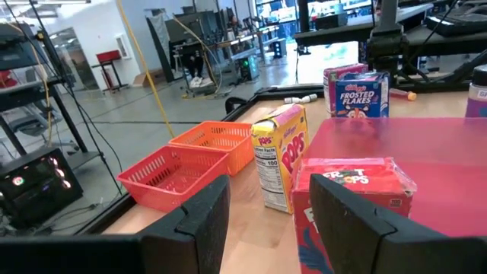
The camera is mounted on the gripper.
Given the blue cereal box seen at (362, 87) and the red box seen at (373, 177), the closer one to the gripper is the red box.
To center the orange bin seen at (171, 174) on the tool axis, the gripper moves 5.8 in to the left and 6.3 in down.
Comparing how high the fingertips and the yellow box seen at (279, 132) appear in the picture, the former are lower.
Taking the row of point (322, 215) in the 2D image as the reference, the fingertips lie above it.
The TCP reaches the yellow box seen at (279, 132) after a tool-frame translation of 1.1 in to the right, 1.2 in down and 6.6 in forward.
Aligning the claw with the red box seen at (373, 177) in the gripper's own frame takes 2.9 in to the right and 0.9 in down.
